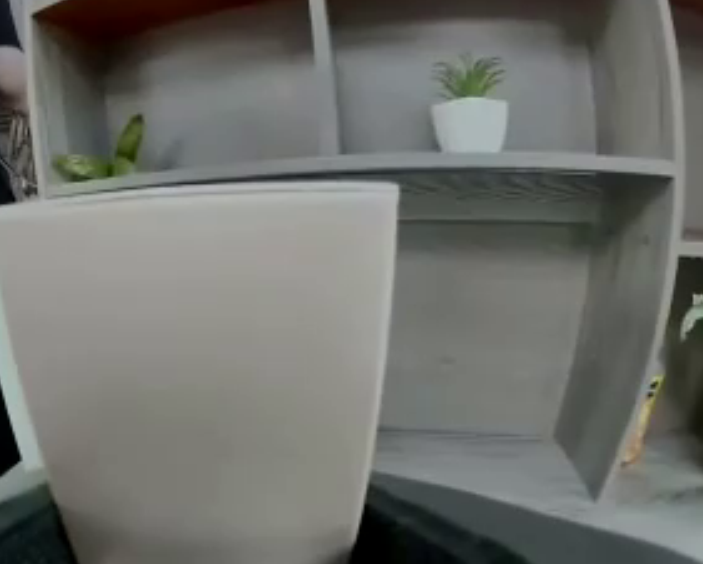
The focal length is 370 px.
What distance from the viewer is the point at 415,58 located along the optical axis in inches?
16.05

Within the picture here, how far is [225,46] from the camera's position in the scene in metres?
0.398

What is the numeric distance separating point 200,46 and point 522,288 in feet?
1.590

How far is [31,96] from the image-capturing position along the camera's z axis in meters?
0.283

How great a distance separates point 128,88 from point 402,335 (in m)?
0.484

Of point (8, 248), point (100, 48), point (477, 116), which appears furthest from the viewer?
point (100, 48)

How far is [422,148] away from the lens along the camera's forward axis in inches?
17.04

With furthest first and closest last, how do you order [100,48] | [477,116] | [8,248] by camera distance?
[100,48]
[477,116]
[8,248]

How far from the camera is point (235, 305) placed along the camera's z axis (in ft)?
0.158

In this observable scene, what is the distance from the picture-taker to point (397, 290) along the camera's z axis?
1.541 feet

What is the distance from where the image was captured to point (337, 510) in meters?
0.064

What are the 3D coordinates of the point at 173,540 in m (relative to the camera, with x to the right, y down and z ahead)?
(-0.029, 0.049, 0.056)

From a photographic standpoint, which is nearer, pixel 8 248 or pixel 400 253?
pixel 8 248

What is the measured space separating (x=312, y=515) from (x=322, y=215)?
0.052 m

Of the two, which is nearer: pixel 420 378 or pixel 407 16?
pixel 407 16

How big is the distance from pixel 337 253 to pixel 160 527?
0.187ft

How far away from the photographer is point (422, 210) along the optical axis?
43.4cm

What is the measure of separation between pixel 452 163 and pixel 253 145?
242mm

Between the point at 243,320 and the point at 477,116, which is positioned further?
the point at 477,116

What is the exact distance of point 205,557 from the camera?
0.059 m

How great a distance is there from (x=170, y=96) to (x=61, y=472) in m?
0.490

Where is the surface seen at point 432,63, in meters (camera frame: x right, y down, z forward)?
(0.102, -0.240, 0.409)

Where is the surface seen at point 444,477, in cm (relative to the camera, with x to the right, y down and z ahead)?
(11.9, 22.3, 42.8)
